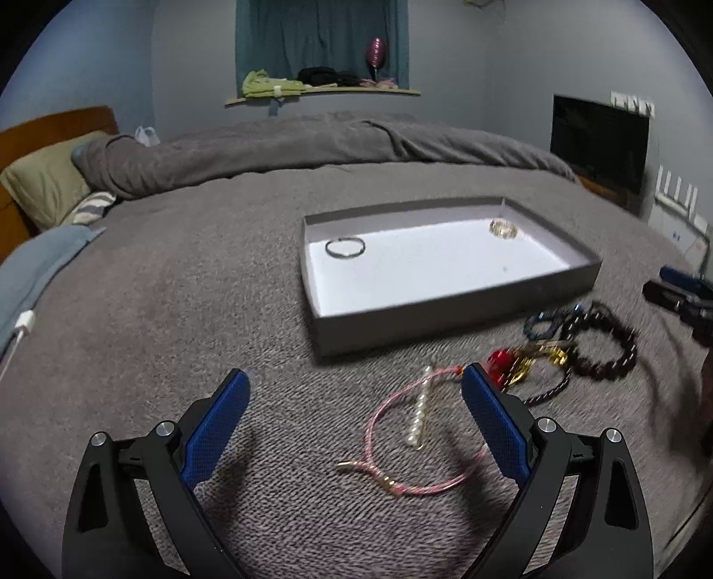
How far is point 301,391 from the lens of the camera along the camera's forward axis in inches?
6.22

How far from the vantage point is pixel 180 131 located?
159.7 cm

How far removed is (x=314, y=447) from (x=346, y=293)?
141 millimetres

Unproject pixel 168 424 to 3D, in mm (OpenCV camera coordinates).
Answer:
(-59, 41, 64)

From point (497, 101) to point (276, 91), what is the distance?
1.856 meters

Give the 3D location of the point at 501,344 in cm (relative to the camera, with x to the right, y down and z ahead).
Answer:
(10.7, 3.6, 18.1)

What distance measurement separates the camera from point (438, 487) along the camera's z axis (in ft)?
0.325

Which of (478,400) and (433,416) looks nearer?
(478,400)

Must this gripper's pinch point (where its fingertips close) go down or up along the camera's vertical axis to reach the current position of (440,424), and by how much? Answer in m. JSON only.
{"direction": "down", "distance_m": 0.035}

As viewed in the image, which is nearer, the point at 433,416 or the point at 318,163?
the point at 433,416

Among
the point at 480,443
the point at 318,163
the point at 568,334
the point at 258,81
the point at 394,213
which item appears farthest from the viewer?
the point at 258,81

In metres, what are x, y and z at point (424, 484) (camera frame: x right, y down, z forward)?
(0.031, 0.087, 0.102)

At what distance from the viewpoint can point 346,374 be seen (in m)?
0.170

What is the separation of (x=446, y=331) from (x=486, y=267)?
4.43 inches

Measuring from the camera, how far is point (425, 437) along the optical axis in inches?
4.96

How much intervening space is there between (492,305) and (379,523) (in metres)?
0.160

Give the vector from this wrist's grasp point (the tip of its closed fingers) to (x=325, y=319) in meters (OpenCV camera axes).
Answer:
(-0.018, -0.021, 0.031)

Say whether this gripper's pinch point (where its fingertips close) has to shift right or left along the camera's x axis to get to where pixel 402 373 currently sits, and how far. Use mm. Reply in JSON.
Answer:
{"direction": "right", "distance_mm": 29}

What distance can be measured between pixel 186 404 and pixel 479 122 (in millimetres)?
2903

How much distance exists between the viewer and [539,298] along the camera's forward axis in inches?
7.77

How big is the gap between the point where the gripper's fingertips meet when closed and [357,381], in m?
0.038

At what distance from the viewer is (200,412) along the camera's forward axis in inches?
3.00

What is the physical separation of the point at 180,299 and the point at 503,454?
11.35 inches

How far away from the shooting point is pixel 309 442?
12.7cm

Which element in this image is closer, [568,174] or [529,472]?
[529,472]

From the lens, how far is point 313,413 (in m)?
0.144

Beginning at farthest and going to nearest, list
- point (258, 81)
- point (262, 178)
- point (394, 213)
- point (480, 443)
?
point (258, 81)
point (262, 178)
point (394, 213)
point (480, 443)
